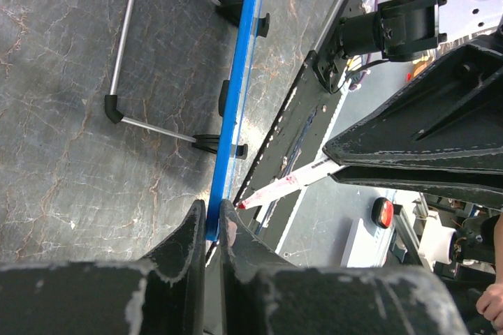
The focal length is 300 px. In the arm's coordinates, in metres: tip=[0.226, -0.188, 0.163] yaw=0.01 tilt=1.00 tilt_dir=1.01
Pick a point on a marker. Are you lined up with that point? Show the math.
Marker: at (323, 167)
Where the gripper would land if it went straight down: (101, 177)
Gap right in the picture ≈ 0.043 m
Gap up in the picture ≈ 0.019 m
Picture right, in the arm's axes = (cos(yaw), sin(yaw)) = (cos(0.01), sin(0.01)) = (1.000, 0.010)
Picture up, in the arm's axes = (-sin(yaw), cos(yaw)) = (-0.010, 1.000)
Move = gap right × picture right + gap up × picture up = 0.043 × (1.000, 0.010) + 0.019 × (-0.010, 1.000) = (0.043, 0.019) m
New position = tip + move = (0.226, -0.188) + (0.043, 0.019) = (0.269, -0.169) m
Length of the move = √(0.043² + 0.019²) = 0.047 m
Lined up (within 0.02 m)? 0.047 ≥ 0.02, so no
